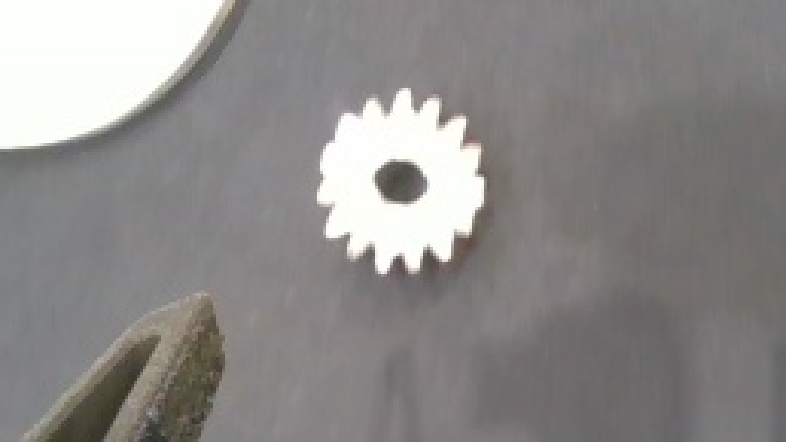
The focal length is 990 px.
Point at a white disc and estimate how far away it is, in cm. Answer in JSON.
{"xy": [4, 62], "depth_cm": 27.5}
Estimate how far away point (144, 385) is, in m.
0.105
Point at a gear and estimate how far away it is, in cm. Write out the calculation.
Location: (397, 160)
Edge pixels: (331, 144), (472, 222)
Size in the image = √((472 − 331)² + (222 − 144)²) = 161 px
Actual size ≈ 4.2 cm
Distance = focal length × actual size ÷ size in the image = 990 × 4.2 ÷ 161 = 25.8 cm
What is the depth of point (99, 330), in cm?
28.5
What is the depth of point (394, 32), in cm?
27.3
